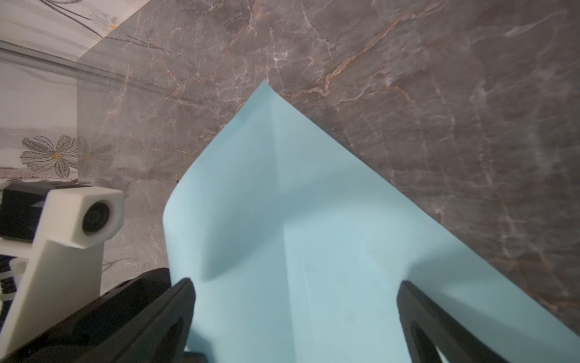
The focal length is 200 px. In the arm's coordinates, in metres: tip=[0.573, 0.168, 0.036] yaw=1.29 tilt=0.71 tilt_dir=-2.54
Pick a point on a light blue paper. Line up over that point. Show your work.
Light blue paper: at (297, 240)
Where the gripper would land: (317, 272)
Gap right in the image ~ -0.013 m
Gap up in the image ~ 0.015 m
Image right, in the arm's axes = (cos(yaw), sin(yaw)) = (cos(1.29), sin(1.29)) = (0.277, 0.961)
Image up, in the arm's axes = (-sin(yaw), cos(yaw)) = (-0.961, 0.277)
Move = gap right * image right + gap up * image up = -0.013 * (0.277, 0.961) + 0.015 * (-0.961, 0.277) = (-0.018, -0.008) m
New position = tip + move = (0.573, 0.168) + (-0.018, -0.008) = (0.555, 0.160) m
Distance to move = sqrt((-0.018)**2 + (-0.008)**2) = 0.01970 m
Lined up to begin with (within 0.02 m)? 0.01970 < 0.02, so yes
